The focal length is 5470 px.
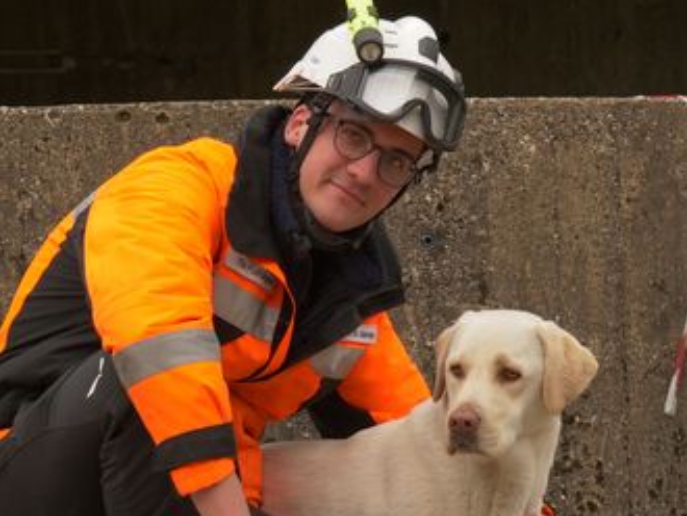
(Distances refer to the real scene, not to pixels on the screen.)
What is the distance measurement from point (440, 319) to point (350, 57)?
392cm

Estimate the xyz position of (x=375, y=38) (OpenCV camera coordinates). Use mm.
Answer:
(56, -382, 9525)

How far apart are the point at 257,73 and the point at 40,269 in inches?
730

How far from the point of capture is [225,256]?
9.49 meters

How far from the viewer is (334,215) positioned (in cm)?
953

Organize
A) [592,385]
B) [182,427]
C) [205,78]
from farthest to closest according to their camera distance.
[205,78] > [592,385] > [182,427]

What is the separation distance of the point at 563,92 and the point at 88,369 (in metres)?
19.3

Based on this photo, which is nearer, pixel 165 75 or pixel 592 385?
pixel 592 385

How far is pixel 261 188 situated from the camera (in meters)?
9.56

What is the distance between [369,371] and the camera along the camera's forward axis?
35.0 feet

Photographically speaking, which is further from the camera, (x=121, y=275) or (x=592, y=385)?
(x=592, y=385)

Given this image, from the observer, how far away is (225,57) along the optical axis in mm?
28564

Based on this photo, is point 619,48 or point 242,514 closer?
point 242,514

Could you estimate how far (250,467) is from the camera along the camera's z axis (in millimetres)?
10259

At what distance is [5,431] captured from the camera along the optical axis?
9.97 meters

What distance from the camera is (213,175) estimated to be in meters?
9.63

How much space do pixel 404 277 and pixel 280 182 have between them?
3.85 m

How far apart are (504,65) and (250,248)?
18996mm

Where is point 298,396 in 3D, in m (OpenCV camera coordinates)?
(-0.08, 0.26, 10.25)

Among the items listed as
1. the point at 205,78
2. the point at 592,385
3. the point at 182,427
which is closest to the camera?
the point at 182,427

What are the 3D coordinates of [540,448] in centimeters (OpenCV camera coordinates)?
(36, 35, 1005)

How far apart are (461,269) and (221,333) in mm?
4056

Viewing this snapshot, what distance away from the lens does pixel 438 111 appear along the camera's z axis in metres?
9.60
